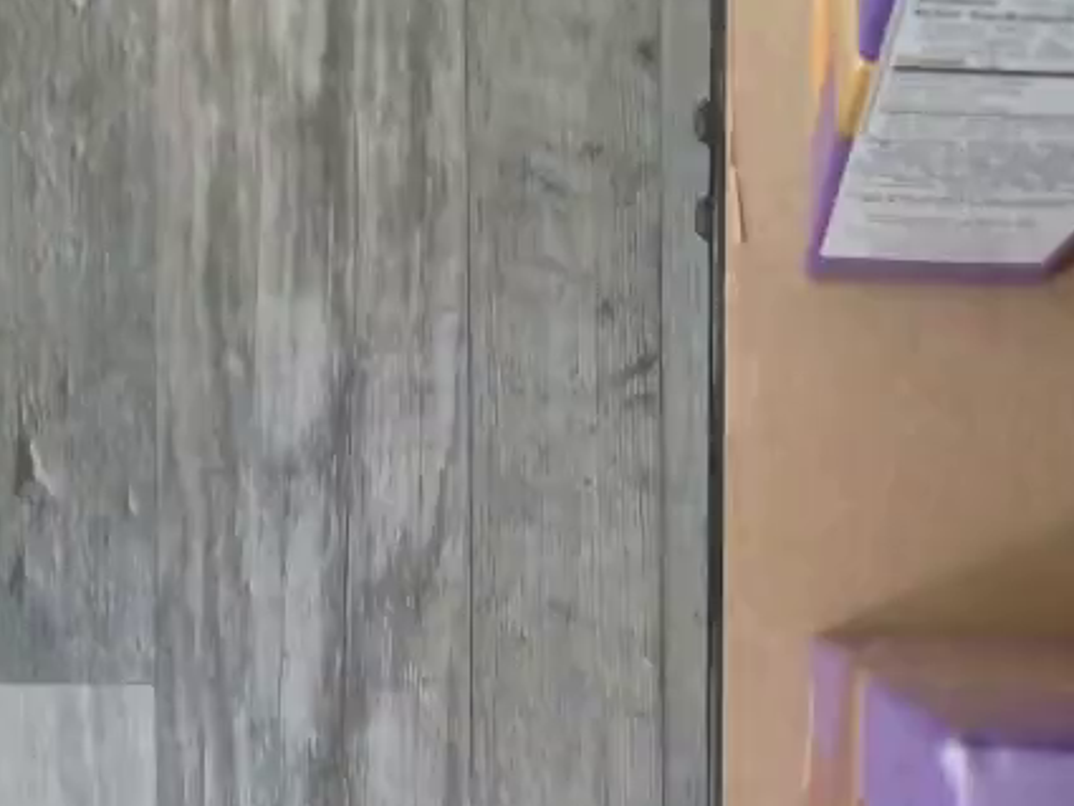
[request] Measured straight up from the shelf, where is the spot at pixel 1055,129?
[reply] About 4.2 in
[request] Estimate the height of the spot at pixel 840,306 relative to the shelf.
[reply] About 0.0 in
